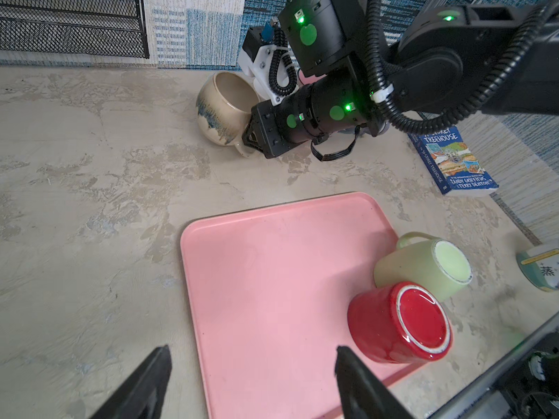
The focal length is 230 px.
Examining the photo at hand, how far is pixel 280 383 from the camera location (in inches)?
11.53

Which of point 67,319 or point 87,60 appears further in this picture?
point 87,60

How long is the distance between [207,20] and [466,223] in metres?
0.718

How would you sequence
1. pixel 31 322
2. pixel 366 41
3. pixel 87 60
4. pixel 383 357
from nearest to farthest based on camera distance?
pixel 366 41, pixel 31 322, pixel 383 357, pixel 87 60

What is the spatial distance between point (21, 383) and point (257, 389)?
0.244m

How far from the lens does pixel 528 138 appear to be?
62.4cm

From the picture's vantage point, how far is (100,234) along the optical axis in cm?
29.9

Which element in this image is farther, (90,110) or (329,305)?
(90,110)

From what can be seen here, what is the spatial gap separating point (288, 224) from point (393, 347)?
0.679 ft

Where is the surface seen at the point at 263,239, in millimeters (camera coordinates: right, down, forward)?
(-28, 44, 378)

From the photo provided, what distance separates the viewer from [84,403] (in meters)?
0.223

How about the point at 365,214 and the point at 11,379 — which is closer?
the point at 11,379

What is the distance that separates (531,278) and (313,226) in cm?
47.1

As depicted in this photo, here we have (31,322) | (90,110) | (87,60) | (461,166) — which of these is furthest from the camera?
(461,166)

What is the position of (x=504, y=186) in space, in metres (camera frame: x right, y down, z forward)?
(0.575, -0.056, 0.676)

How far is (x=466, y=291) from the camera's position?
1.549 feet

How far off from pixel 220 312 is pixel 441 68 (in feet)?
1.047

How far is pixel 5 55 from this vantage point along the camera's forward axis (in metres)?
0.368

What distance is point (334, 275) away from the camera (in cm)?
39.0

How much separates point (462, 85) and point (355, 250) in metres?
0.284

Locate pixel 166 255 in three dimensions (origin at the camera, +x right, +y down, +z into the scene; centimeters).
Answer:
(-16.0, 6.1, 31.6)

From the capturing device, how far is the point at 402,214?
0.519 metres

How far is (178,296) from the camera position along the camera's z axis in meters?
0.298
